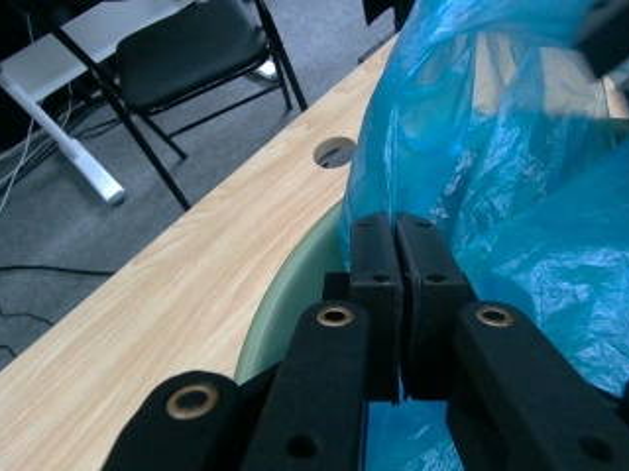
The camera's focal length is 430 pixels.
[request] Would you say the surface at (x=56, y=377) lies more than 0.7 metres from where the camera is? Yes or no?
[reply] no
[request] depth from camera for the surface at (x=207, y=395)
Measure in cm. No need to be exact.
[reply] 6
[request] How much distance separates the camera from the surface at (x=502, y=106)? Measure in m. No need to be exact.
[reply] 0.15
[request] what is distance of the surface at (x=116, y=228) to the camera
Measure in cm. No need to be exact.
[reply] 144
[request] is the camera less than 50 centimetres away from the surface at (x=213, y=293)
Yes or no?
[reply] yes
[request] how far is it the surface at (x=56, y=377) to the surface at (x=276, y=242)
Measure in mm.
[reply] 233
